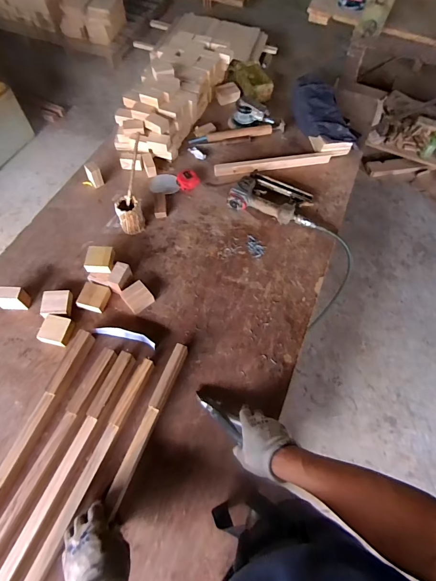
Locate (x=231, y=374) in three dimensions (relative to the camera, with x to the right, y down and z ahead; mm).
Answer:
(32, 195, 741)

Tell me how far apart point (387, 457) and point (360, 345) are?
1.589ft

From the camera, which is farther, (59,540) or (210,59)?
(210,59)

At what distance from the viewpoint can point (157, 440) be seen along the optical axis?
67.8 cm

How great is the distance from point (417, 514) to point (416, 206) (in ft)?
6.57

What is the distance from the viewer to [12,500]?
58.8cm

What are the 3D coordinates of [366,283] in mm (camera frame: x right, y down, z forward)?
(808, -40, 1732)

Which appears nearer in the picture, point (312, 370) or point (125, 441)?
point (125, 441)

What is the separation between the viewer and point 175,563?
582 millimetres

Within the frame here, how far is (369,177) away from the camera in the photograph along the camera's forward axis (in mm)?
1992

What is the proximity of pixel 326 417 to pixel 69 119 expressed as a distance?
2508 millimetres

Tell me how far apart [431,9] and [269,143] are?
3.822 feet

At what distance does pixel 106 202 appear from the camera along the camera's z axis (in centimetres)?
95.9

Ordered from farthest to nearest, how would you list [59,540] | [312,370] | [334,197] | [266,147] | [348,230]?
[348,230] → [312,370] → [266,147] → [334,197] → [59,540]

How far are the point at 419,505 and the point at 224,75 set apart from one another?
135.4 cm

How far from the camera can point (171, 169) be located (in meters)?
1.04

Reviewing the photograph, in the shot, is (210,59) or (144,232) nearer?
(144,232)

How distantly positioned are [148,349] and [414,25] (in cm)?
188.1

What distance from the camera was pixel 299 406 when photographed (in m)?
1.42

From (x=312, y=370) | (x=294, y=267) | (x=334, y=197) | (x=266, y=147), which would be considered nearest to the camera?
(x=294, y=267)

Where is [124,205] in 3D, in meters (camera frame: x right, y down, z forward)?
(-0.251, -0.229, 0.854)

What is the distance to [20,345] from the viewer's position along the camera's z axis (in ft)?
2.52

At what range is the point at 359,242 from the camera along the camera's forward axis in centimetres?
192.2
